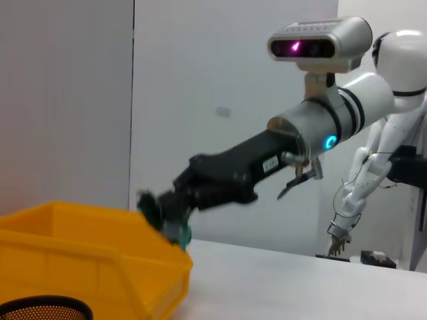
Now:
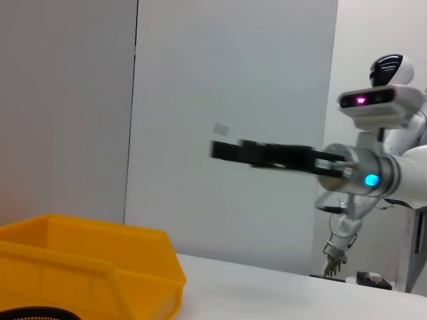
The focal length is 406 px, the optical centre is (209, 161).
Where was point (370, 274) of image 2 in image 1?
[374, 253]
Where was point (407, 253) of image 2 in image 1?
[411, 231]
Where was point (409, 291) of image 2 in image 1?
[413, 269]
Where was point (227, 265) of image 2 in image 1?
[232, 247]
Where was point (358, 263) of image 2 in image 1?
[364, 242]
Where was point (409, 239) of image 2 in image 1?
[413, 217]
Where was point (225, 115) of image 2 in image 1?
[227, 97]
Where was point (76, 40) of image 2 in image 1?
[73, 24]
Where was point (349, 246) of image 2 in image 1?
[353, 225]
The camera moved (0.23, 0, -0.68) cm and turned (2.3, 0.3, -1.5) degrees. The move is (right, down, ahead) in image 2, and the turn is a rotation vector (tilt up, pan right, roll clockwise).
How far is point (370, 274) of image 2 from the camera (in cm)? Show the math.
In image 1: (374, 253)
Lens distortion: small
Corrected for the turn = (374, 253) rotated by (-2.3, -0.3, 1.5) degrees = (370, 274)
Parallax in x = 370 − 370 = 0 px, too small to triangulate
Depth ≈ 220.0 cm
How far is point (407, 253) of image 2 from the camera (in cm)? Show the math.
In image 1: (411, 231)
Lens distortion: small
Corrected for the turn = (411, 231) rotated by (-2.3, -0.3, 1.5) degrees = (408, 253)
Parallax in x = 408 − 407 = 1 px, too small to triangulate
Depth ≈ 200.3 cm
